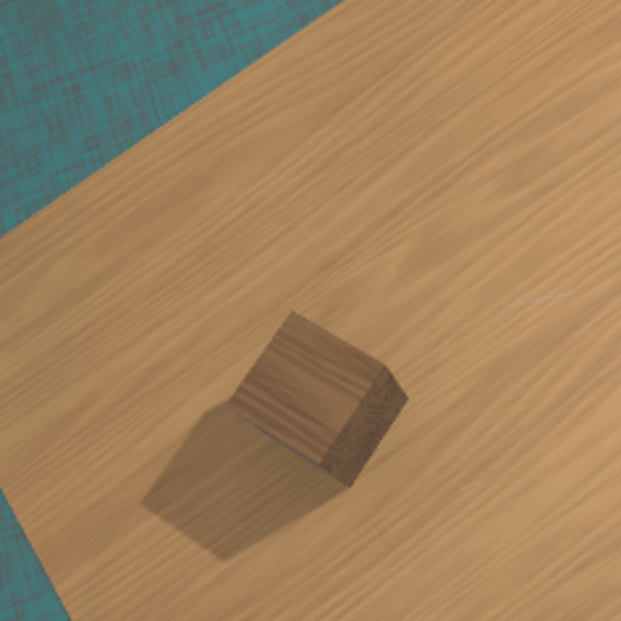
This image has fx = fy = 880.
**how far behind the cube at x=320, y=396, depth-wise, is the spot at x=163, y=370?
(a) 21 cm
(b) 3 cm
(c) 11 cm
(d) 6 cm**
d

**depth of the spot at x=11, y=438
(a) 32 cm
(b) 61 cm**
a

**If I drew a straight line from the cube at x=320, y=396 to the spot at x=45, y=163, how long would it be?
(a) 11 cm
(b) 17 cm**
b

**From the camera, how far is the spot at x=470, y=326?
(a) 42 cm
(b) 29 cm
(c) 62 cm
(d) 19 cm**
b

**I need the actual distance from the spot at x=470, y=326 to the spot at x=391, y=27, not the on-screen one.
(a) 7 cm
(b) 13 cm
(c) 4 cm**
b

